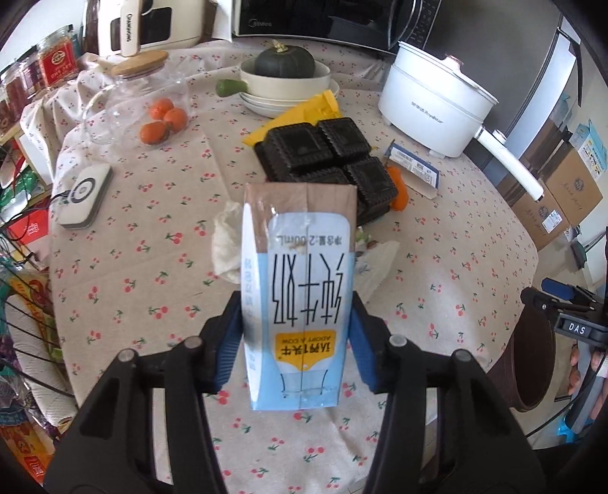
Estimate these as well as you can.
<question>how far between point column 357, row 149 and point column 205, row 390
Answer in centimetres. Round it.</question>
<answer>Roughly 21 centimetres in a straight line.</answer>
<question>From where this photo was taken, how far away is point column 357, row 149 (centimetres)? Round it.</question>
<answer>Point column 357, row 149 sits about 20 centimetres away.</answer>
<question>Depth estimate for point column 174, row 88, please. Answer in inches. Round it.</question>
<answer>Around 12 inches.</answer>
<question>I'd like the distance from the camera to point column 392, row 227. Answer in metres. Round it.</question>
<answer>I'd say 0.26 metres.</answer>
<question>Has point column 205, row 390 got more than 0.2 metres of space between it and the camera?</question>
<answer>no</answer>
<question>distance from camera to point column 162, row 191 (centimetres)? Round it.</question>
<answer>Roughly 23 centimetres.</answer>
